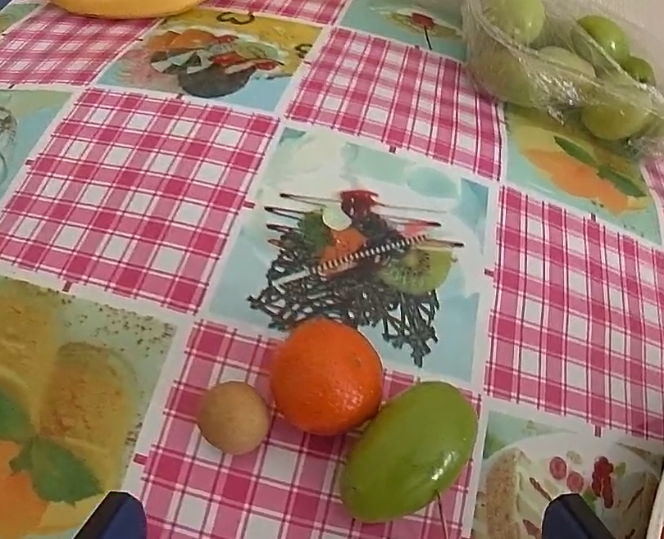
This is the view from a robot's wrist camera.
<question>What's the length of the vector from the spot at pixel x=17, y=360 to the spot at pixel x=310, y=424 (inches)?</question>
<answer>About 5.0 in apart.</answer>
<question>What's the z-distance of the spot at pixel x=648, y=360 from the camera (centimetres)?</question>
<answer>It's 22.3 cm away.</answer>
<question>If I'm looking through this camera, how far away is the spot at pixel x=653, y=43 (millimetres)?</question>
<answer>The spot at pixel x=653, y=43 sits about 333 mm away.</answer>
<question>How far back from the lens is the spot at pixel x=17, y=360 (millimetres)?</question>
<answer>The depth is 178 mm.</answer>
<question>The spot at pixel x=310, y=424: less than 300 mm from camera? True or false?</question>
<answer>True</answer>
